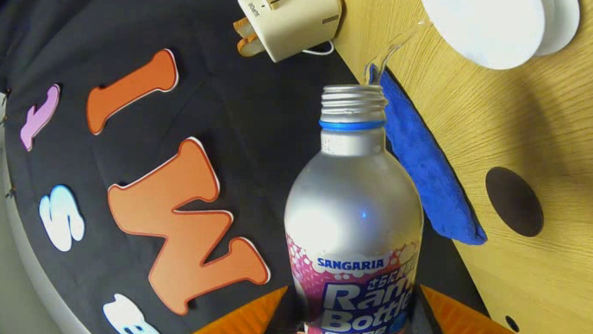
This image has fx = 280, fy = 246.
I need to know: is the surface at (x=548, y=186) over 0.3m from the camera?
no
